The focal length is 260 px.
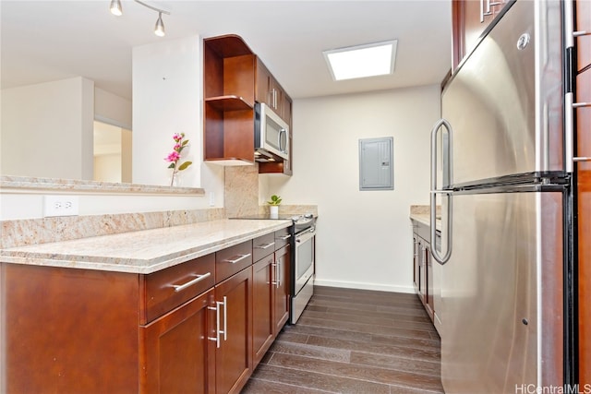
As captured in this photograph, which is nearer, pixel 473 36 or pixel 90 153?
pixel 473 36

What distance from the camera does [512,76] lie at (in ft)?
2.55

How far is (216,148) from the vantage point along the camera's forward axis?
88.9 inches

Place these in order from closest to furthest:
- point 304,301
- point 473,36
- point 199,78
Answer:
1. point 473,36
2. point 199,78
3. point 304,301

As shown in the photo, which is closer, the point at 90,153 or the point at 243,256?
the point at 243,256

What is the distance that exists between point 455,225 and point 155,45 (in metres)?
2.58

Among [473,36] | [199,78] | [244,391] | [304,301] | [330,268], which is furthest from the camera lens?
[330,268]

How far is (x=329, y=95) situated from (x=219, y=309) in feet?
9.60

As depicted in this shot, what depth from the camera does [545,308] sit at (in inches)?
27.1

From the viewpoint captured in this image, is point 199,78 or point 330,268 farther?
point 330,268

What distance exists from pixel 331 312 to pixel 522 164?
7.21 ft

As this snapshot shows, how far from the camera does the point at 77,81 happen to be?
116 inches

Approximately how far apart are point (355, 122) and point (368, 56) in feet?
3.06

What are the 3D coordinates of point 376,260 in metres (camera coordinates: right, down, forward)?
(0.99, 0.78, 3.20)

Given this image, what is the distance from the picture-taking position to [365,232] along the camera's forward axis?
128 inches

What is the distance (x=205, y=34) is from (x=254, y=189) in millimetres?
1587

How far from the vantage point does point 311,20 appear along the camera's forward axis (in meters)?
1.89

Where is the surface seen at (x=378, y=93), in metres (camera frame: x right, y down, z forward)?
(1.01, -1.27, 3.20)

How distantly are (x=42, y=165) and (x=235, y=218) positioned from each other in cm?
250

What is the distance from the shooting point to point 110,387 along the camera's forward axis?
826mm

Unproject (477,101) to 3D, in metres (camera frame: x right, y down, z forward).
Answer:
(0.70, -0.37, 1.01)

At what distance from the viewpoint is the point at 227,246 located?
47.9 inches

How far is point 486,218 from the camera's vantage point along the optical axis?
0.96 meters
